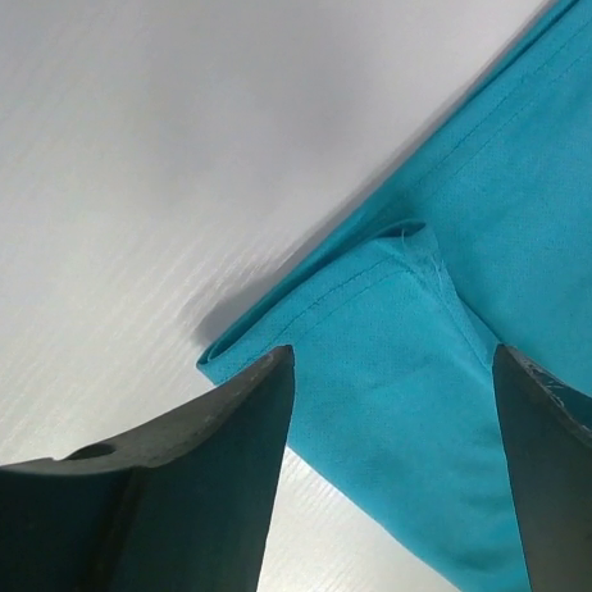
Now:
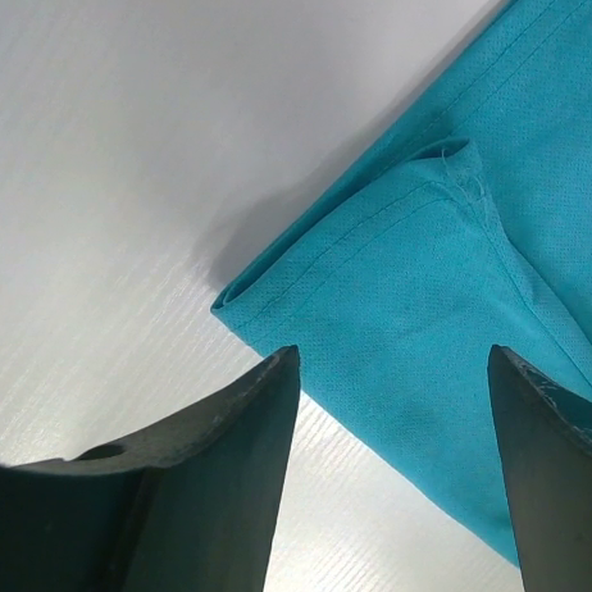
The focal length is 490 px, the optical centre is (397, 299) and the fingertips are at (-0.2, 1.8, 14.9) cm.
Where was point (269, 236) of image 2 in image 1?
[250, 300]
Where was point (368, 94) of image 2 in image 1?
[339, 180]
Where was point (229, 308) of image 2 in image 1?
[213, 364]
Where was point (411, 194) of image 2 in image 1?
[377, 265]
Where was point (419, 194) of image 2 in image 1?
[384, 265]
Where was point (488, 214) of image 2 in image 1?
[444, 286]
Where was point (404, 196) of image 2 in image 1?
[370, 268]
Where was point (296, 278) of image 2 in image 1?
[273, 338]
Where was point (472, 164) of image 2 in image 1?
[427, 244]
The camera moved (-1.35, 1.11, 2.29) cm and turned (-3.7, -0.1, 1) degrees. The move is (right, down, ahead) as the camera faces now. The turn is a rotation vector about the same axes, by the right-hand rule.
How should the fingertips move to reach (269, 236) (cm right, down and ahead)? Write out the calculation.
In image 1: (250, 300)
Lens distortion: small
With the camera's turn undone = (250, 300) rotated by (3.7, 0.1, -1) degrees = (250, 271)
Disparity in y = 271 - 236 = 35 px
Pixels from centre = 271 - 299 = -28 px
Depth = (focal length × move down - pixels from centre × move ahead) / disparity = (490 × 1.11 - (-28) × 2.29) / 35 = (543.9 - (-64.12)) / 35 = 608.02 / 35 = 17.4 cm
Right of the camera = (x - centre x) × depth / focal length = (269 - 397) × 17.4 / 490 = -4.5 cm
Down from the camera = (y - centre y) × depth / focal length = (236 - 299) × 17.4 / 490 = -2.2 cm
Offset = (right, down, depth) - fingertips = (-4.5, -2.2, 17.4) - (-0.2, 1.8, 14.9) = (-4.3, -4.0, 2.5) cm
Would closing now pinch that exact spot? no
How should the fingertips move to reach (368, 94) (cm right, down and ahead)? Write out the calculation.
In image 1: (339, 180)
Lens distortion: small
With the camera's turn undone = (339, 180) rotated by (3.7, 0.1, -1) degrees = (336, 147)
Disparity in y = 147 - 94 = 53 px
Pixels from centre = 147 - 299 = -152 px
Depth = (focal length × move down - pixels from centre × move ahead) / disparity = (490 × 1.11 - (-152) × 2.29) / 53 = (543.9 - (-348.08)) / 53 = 891.98 / 53 = 16.8 cm
Right of the camera = (x - centre x) × depth / focal length = (368 - 397) × 16.8 / 490 = -1.0 cm
Down from the camera = (y - centre y) × depth / focal length = (94 - 299) × 16.8 / 490 = -7.0 cm
Offset = (right, down, depth) - fingertips = (-1.0, -7.0, 16.8) - (-0.2, 1.8, 14.9) = (-0.8, -8.8, 1.9) cm
Would closing now pinch that exact spot? no
